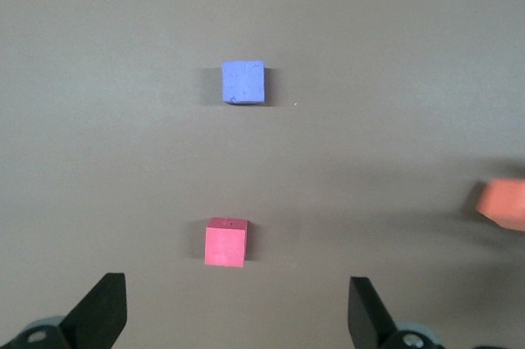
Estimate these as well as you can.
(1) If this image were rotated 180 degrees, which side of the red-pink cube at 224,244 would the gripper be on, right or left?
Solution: Left.
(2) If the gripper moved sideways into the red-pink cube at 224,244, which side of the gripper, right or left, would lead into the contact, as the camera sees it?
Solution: Left.
